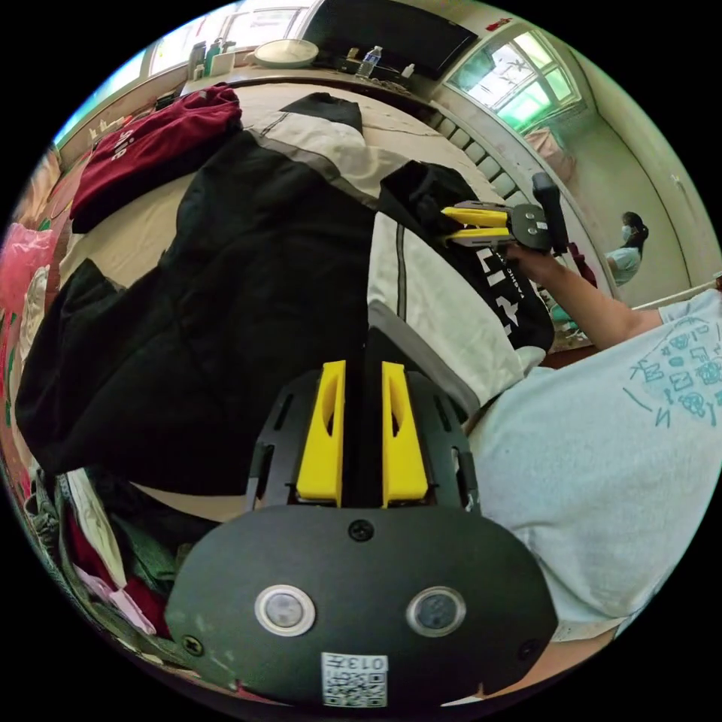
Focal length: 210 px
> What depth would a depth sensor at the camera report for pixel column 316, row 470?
6.7 cm
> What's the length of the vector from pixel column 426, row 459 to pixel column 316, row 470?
4.0 cm
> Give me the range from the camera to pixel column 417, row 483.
6.4 cm
